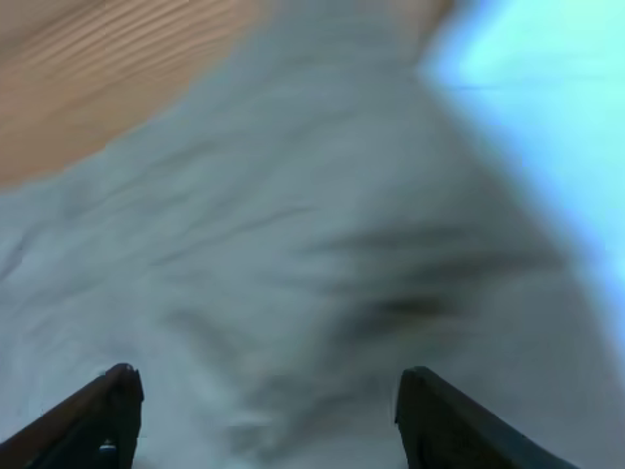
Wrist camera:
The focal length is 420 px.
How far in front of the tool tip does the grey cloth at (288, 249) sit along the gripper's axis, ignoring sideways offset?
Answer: 212mm
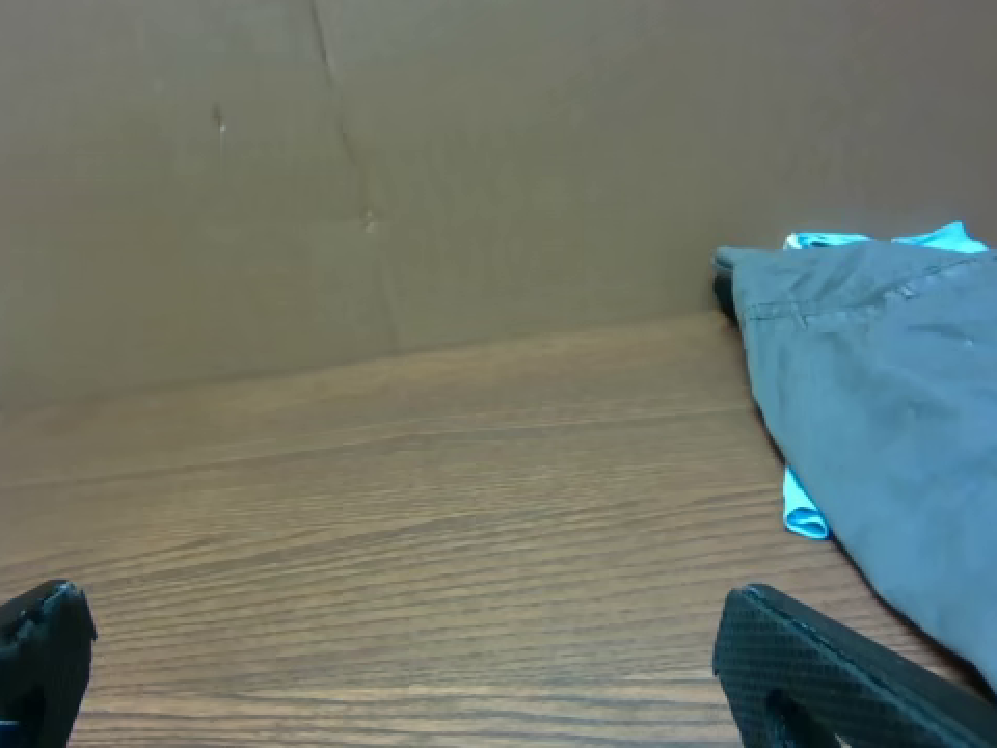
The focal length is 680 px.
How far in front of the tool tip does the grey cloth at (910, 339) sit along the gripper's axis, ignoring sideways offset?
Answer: 288mm
